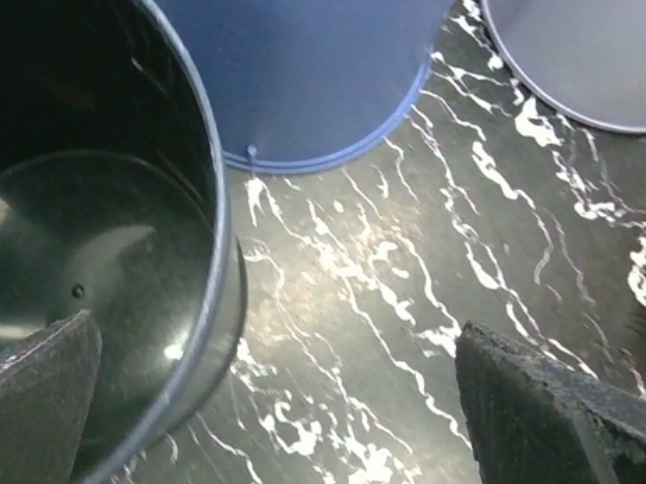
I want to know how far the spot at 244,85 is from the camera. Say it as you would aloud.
Three hundred forty-eight millimetres
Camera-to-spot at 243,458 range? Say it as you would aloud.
Four hundred nineteen millimetres
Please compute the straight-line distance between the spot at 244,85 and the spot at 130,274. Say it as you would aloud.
One hundred seventy millimetres
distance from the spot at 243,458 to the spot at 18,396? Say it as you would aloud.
Three hundred forty-one millimetres
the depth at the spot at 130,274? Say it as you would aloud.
Four hundred thirty-one millimetres
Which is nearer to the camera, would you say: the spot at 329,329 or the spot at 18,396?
The spot at 18,396
